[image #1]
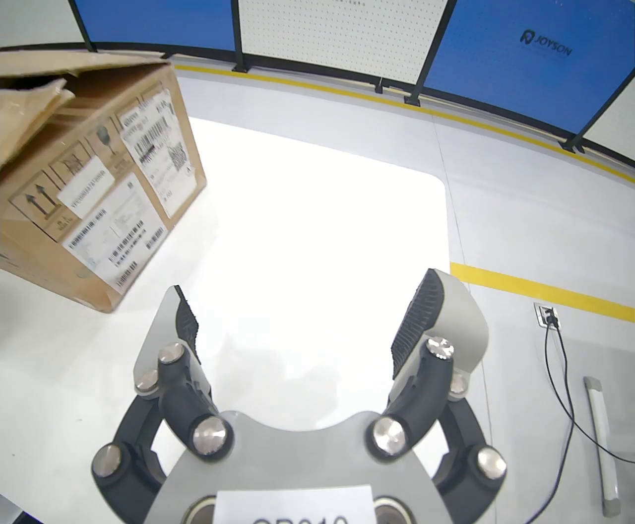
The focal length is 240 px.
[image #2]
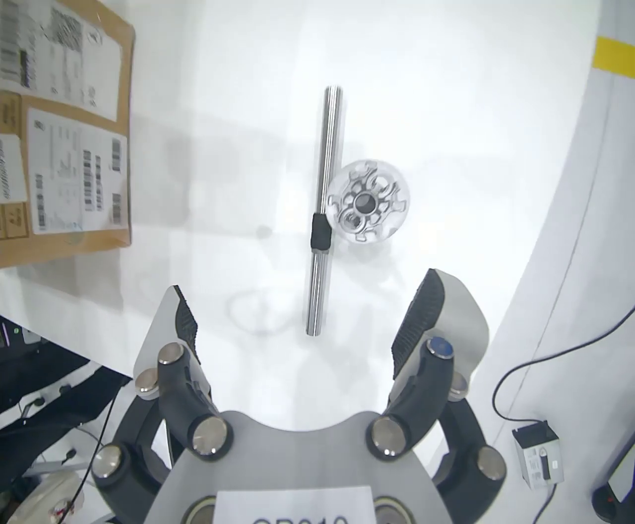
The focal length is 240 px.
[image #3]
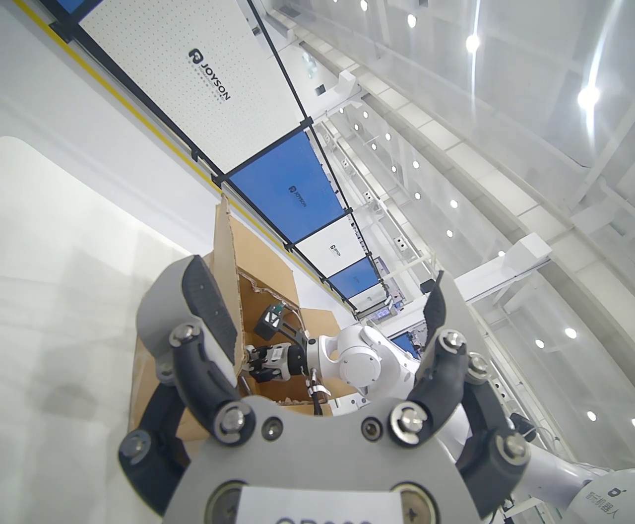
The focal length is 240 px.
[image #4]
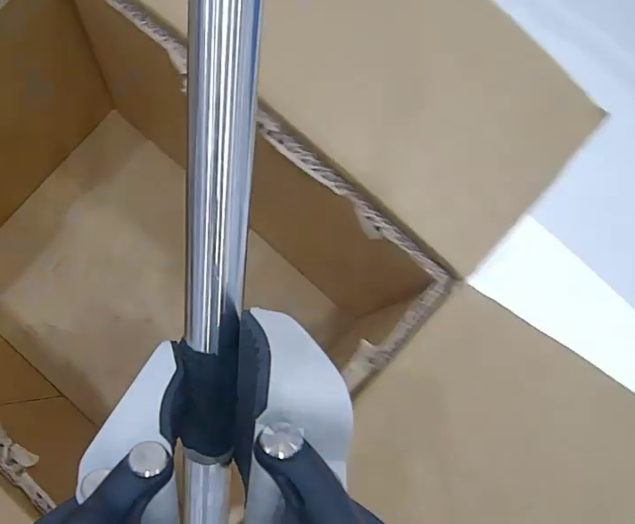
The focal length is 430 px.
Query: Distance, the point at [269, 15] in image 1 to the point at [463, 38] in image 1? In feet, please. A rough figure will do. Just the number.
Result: 5
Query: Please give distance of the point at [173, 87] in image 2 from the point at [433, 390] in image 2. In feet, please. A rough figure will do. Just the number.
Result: 1
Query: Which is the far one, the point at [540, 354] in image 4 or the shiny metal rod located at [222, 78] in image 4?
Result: point at [540, 354] in image 4
